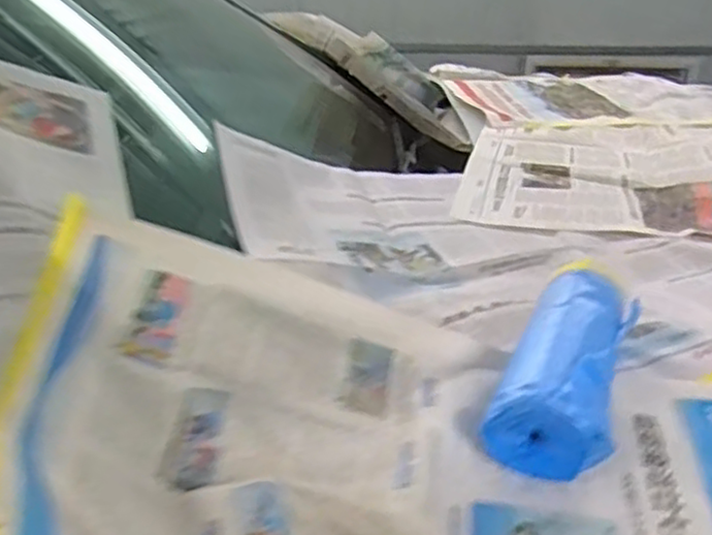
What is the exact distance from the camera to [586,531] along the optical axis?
45.8cm

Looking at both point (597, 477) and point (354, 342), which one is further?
point (354, 342)

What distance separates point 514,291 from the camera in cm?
76.4

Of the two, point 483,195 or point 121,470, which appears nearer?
point 121,470

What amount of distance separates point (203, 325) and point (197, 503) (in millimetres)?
135

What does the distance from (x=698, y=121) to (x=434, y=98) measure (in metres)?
0.52

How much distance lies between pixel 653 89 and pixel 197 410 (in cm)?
129.4

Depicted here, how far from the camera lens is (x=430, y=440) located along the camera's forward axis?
0.50 metres

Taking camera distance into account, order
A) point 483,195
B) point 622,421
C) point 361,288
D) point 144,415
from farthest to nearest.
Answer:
1. point 483,195
2. point 361,288
3. point 622,421
4. point 144,415

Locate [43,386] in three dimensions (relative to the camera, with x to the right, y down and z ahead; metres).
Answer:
(-0.199, 0.076, 0.466)

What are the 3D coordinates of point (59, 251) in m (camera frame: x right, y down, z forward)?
(-0.214, -0.012, 0.528)

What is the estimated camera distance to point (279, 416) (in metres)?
0.51

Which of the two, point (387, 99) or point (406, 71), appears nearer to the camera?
point (387, 99)

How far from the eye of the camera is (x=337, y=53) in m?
1.27

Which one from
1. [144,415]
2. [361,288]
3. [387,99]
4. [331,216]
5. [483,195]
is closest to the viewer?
[144,415]

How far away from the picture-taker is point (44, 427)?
44.4cm

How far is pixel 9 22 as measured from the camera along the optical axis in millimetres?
1993

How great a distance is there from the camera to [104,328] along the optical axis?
522 mm

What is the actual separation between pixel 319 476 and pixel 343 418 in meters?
0.05

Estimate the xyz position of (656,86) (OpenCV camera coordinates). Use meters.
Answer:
(0.616, -0.371, 1.494)

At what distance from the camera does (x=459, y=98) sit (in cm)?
141.8

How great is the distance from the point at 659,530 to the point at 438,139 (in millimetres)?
871

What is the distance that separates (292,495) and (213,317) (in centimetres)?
15.5
